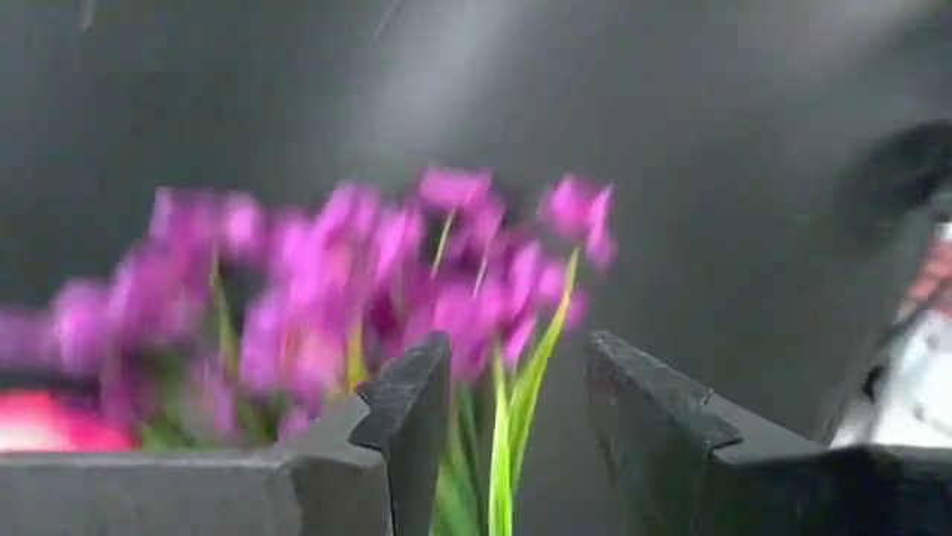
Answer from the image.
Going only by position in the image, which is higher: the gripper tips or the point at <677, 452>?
the gripper tips

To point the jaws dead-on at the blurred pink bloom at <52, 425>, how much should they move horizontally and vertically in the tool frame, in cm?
left: 16.0, then down: 5.2

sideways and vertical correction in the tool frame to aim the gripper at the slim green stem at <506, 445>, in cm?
right: 0.2, then down: 9.8

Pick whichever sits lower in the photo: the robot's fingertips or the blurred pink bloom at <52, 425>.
the blurred pink bloom at <52, 425>

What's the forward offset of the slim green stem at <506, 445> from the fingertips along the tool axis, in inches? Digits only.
3.5

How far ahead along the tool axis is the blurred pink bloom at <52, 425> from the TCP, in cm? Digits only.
4.2

